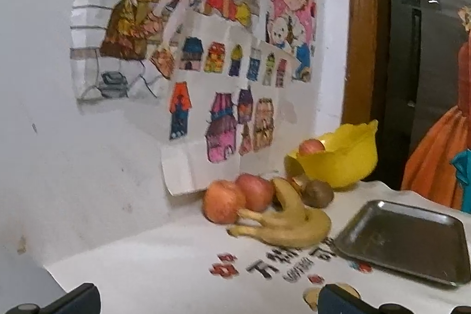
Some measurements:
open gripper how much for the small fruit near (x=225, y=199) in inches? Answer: The real width of the small fruit near (x=225, y=199) is roughly 2.2 inches.
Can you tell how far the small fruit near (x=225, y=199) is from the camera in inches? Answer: From the lens, the small fruit near (x=225, y=199) is about 18.7 inches away.
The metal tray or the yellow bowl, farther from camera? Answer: Of the metal tray and the yellow bowl, the more remote from the camera is the yellow bowl.
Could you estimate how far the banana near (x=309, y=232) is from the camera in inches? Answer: In this image, the depth of the banana near (x=309, y=232) is roughly 17.3 inches.
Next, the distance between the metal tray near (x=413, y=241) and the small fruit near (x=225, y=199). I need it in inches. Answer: The metal tray near (x=413, y=241) and the small fruit near (x=225, y=199) sit about 12.3 inches from each other.
